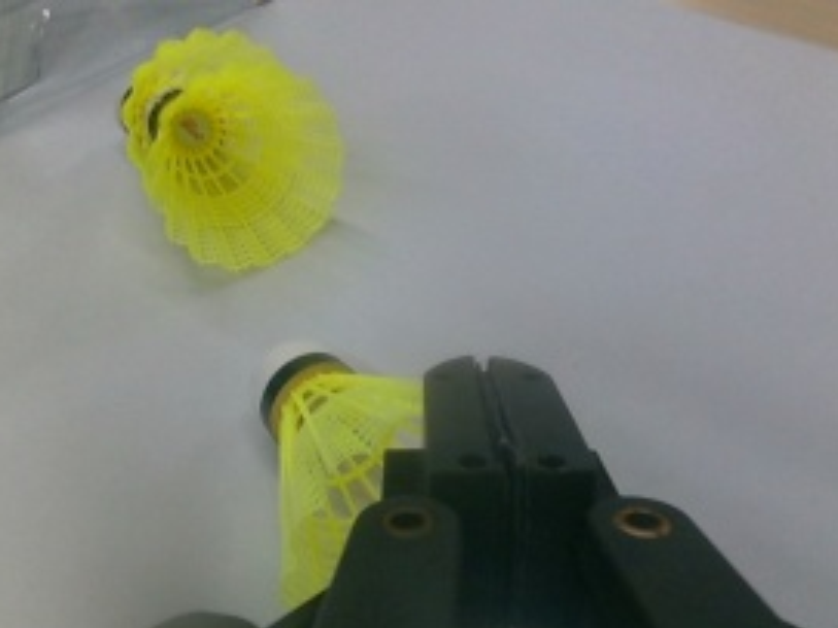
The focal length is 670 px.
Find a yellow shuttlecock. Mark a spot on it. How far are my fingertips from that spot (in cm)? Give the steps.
Where the fingertips would meet: at (476, 409), depth ≈ 11.2 cm
Yellow shuttlecock: at (230, 122), depth ≈ 24.1 cm
Ahead = object depth - fingertip depth = 24.1 - 11.2 = 12.9 cm
Right of the fingertips ≈ -7.8 cm
Down from the fingertips ≈ -9.6 cm
Total distance = √(ahead² + right² + down²) = √(12.9² + (-7.8)² + (-9.6)²) = 17.9 cm
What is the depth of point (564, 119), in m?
0.275
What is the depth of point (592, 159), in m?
0.257
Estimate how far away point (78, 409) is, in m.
0.195
